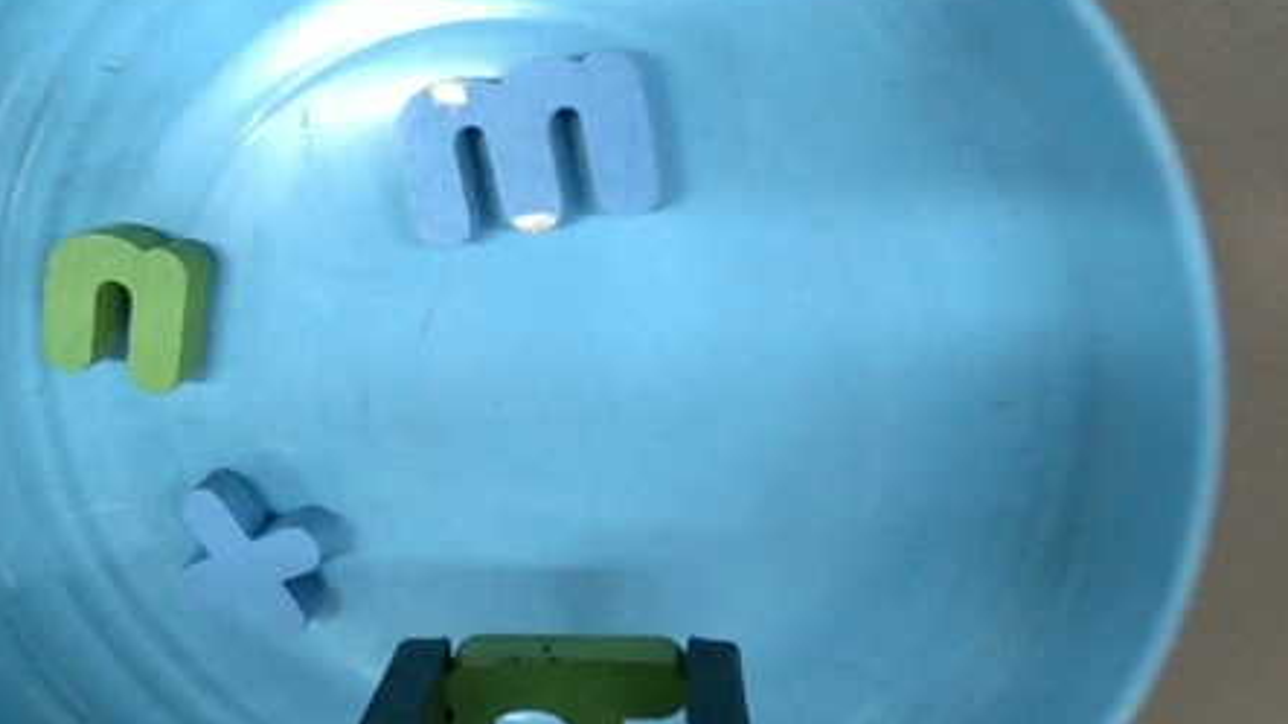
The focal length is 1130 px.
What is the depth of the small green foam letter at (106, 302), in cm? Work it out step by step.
Physical size ≈ 2.5 cm
Endpoints: (46, 294), (207, 317)
Size in pixels = √((207 - 46)² + (317 - 294)²) = 163 px
Distance = focal length · physical size / size in pixels = 1130 · 2.5 / 163 = 17.3 cm
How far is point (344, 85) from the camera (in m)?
0.169
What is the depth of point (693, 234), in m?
0.171
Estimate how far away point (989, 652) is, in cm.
17.5
